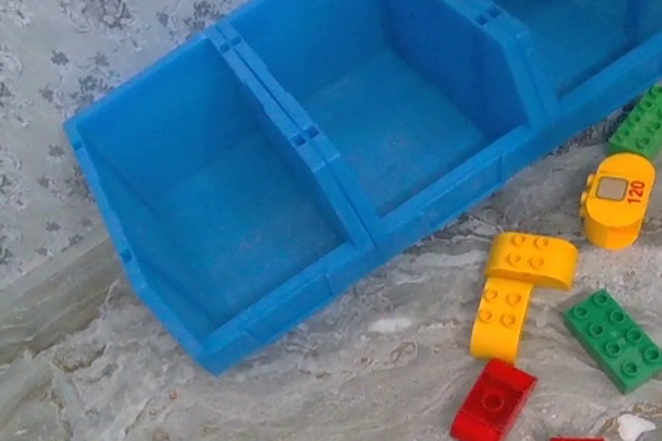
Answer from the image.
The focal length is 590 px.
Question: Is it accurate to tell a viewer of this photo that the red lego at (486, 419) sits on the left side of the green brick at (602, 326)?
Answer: Yes

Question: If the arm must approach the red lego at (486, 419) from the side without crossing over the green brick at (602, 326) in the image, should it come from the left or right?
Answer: Left

